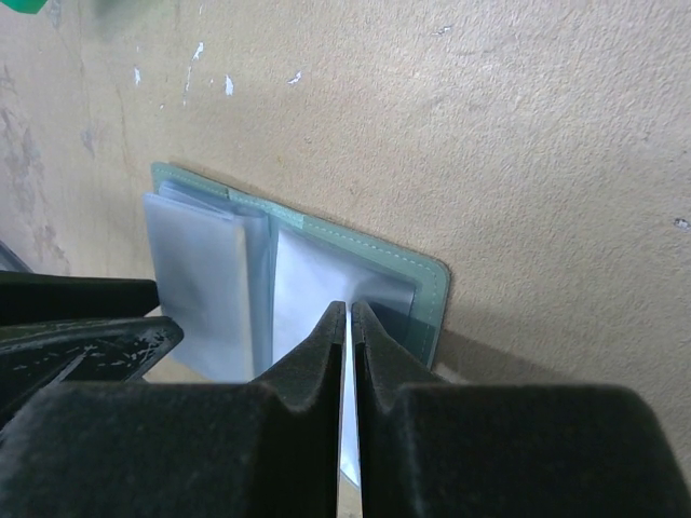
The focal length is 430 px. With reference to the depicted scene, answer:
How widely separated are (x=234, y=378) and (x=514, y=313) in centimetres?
13.4

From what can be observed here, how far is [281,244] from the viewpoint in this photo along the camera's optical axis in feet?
0.541

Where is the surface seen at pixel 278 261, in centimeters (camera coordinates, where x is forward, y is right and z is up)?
(16.9, -3.0, 0.1)

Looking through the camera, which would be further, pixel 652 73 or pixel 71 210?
pixel 71 210

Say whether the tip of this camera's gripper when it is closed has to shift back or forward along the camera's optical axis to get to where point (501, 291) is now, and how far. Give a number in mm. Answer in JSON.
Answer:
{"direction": "back", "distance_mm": 30}

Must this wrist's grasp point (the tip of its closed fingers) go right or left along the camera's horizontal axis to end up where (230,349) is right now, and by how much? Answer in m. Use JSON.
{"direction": "left", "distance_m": 0.054}

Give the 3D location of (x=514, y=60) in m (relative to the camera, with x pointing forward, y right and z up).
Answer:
(0.099, 0.038, 0.048)

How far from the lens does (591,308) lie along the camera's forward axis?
106 mm

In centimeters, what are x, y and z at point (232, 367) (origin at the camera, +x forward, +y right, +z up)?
(19.5, -5.5, -4.7)

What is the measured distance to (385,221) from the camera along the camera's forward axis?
13.7cm

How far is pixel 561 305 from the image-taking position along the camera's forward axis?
0.110 meters

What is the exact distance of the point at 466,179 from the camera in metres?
0.116

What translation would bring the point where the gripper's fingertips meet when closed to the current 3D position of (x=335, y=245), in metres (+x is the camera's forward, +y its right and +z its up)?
(0.004, -0.005, 0.023)

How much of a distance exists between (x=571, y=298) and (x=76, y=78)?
281mm

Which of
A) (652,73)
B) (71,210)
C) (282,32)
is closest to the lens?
(652,73)

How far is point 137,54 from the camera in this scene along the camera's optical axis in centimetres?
19.6

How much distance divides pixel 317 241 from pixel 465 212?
5.9cm

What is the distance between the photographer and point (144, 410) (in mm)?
33

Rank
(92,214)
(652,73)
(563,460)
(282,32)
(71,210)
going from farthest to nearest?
(71,210)
(92,214)
(282,32)
(652,73)
(563,460)

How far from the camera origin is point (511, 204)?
0.362 feet

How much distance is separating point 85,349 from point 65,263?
26.2 centimetres

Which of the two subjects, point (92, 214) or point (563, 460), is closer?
point (563, 460)

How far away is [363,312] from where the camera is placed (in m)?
0.130

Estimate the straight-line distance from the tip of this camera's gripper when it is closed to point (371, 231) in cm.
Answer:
2.9

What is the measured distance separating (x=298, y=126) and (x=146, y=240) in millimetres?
150

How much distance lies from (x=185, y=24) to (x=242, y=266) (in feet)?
0.329

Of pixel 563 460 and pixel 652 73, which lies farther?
pixel 652 73
